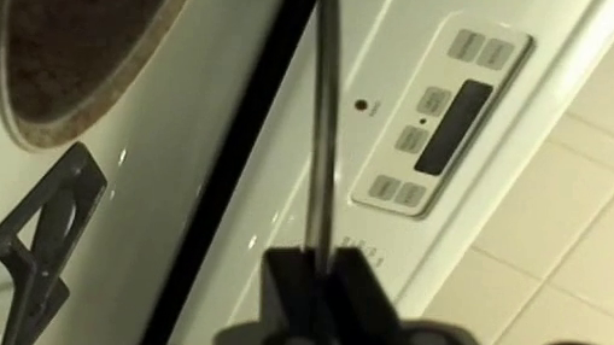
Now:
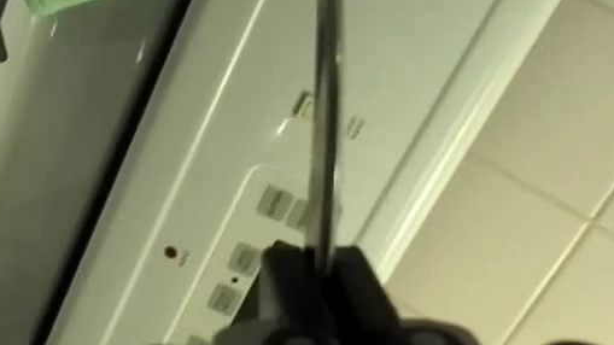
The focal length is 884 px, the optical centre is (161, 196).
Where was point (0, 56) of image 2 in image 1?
out of view
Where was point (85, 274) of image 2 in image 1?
[269, 135]
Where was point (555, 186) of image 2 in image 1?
out of view
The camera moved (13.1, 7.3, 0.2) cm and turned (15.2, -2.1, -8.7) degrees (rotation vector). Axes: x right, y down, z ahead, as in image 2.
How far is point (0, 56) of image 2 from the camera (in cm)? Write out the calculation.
Match in image 1: out of view, so can't triangulate
Depth: about 50.1 cm
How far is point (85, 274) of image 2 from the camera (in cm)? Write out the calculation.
Match in image 1: (269, 135)
Lens distortion: small
With the camera's turn undone = (269, 135) rotated by (-15.2, 2.1, 8.7) degrees = (295, 392)
Parallax in x = 295 - 85 = 210 px
Pixels from centre = 295 - 161 = 134 px
Depth = (focal length * move right - pixels from centre * move ahead) / parallax = (884 * 13.1 - 134 * 0.2) / 210 = (11580.4 - 26.8) / 210 = 11553.6 / 210 = 55.0 cm
